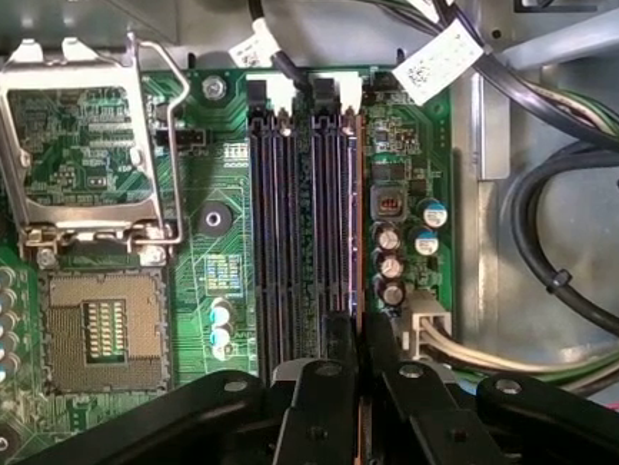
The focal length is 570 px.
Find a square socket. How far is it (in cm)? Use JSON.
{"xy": [106, 325], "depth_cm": 18.9}
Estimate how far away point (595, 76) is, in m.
0.193
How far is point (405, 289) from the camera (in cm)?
18.5
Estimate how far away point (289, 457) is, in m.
0.080
